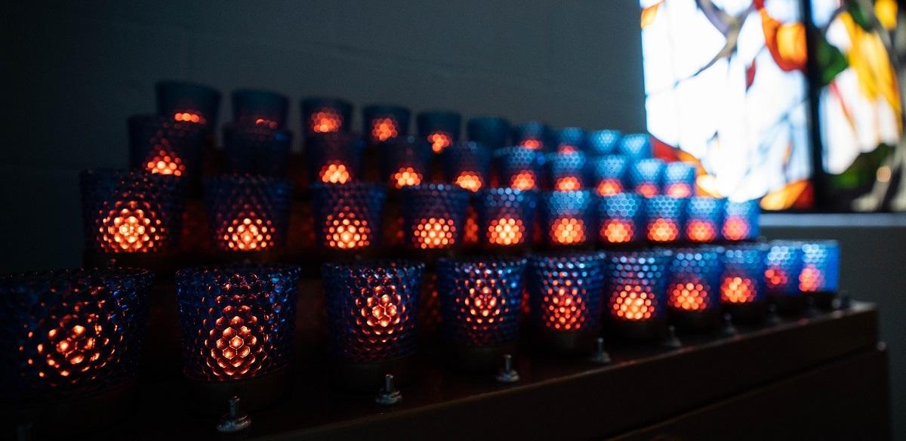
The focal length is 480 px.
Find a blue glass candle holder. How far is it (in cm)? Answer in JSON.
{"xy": [237, 331], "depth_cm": 23.3}
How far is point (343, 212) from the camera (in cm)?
32.9
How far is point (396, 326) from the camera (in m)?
0.268
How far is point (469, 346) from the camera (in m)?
0.293
